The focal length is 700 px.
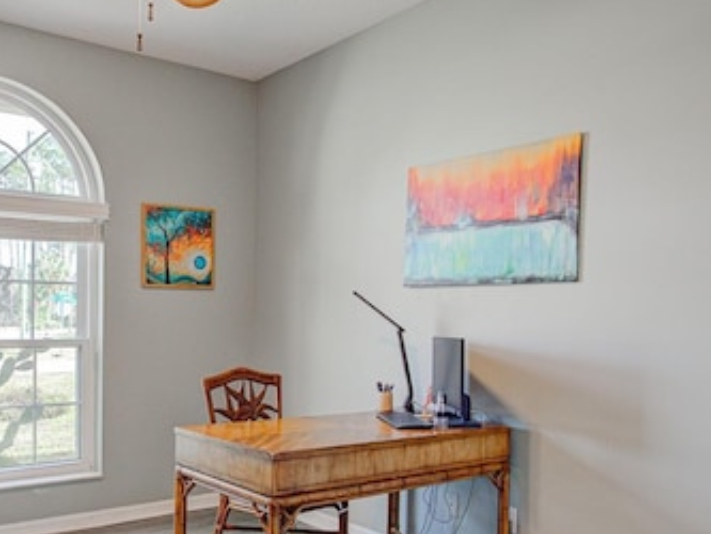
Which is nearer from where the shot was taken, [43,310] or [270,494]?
[270,494]

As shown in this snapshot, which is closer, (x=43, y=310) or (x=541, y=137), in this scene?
(x=541, y=137)

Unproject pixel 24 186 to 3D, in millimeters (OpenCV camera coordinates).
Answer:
(-1822, -450, 3683)

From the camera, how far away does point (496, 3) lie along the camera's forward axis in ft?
11.2

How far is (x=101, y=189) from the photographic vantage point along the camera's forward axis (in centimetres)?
392

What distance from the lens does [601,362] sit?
2.92 metres

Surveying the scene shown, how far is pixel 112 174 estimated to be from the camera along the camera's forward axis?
398 cm

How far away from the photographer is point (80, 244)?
154 inches

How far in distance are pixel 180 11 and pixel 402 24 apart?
3.70 ft

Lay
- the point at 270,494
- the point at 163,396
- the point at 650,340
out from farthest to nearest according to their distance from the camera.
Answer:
the point at 163,396
the point at 650,340
the point at 270,494

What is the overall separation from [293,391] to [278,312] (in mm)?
515

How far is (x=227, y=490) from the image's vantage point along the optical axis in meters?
2.48

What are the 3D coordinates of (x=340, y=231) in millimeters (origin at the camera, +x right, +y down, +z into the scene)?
(-101, -193, 4056)

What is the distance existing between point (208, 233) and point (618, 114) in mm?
2422

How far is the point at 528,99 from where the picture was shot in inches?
128

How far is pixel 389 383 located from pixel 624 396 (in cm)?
118

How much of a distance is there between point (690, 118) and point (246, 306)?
2.72 metres

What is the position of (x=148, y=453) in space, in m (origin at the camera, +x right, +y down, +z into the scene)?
(-1.25, 1.13, 4.03)

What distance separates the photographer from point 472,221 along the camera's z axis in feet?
11.0

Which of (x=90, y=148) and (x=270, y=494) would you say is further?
(x=90, y=148)

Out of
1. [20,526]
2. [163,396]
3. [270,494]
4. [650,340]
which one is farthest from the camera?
[163,396]

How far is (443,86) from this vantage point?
3579 millimetres

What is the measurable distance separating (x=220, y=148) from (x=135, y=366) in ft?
4.93
